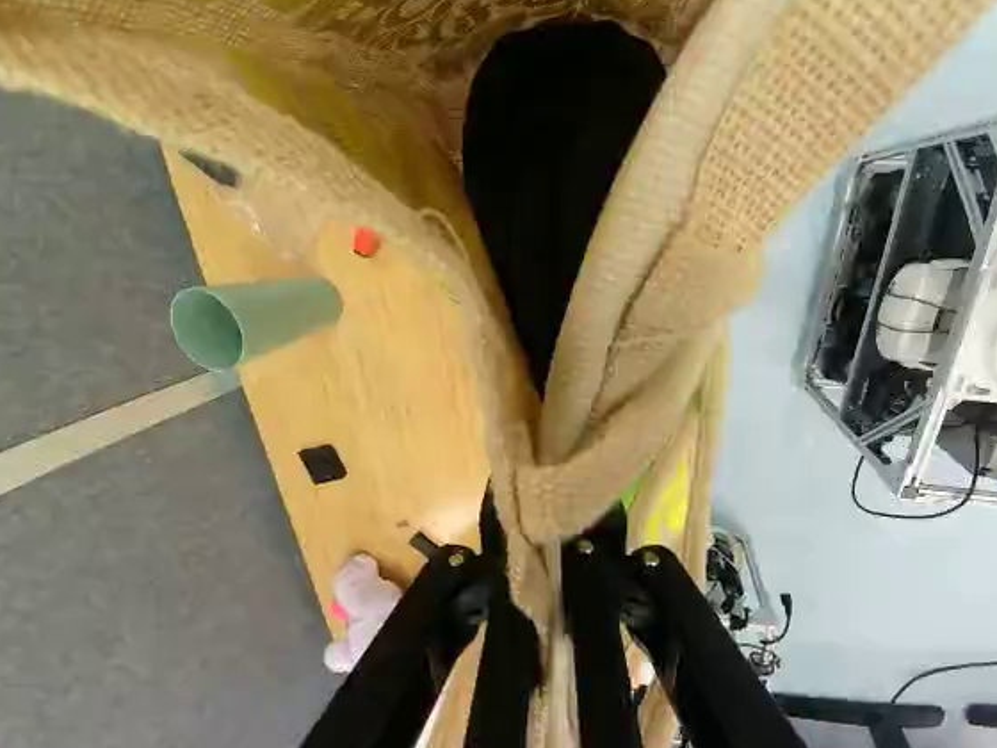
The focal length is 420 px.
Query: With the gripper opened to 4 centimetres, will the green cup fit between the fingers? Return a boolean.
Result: False
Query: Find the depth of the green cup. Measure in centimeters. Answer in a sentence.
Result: The green cup sits 44.9 centimetres from the camera.
